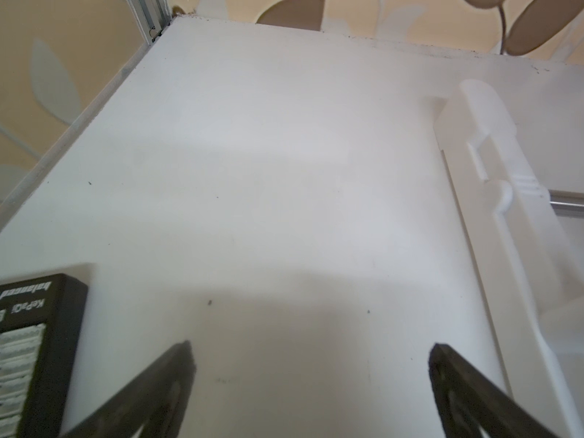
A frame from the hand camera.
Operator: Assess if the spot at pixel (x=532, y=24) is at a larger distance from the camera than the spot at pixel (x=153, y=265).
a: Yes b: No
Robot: a
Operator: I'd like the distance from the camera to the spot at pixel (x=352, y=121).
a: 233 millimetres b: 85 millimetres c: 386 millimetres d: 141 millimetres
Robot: a
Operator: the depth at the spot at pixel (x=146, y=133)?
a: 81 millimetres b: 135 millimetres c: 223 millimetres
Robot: c
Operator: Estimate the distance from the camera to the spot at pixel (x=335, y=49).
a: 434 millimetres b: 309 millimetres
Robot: b
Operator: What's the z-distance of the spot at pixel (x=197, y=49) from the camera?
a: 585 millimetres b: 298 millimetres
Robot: b
